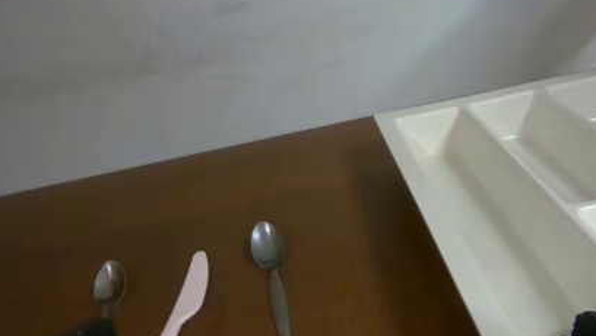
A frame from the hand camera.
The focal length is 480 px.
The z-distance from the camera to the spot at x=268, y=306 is 35.5 cm.
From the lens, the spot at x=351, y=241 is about 39.9 cm away.
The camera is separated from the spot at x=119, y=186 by 59.7 cm.
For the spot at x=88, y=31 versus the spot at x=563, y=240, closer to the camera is the spot at x=563, y=240.
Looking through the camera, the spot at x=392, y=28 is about 58.5 cm away.
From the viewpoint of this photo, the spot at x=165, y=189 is 56.1 cm away.
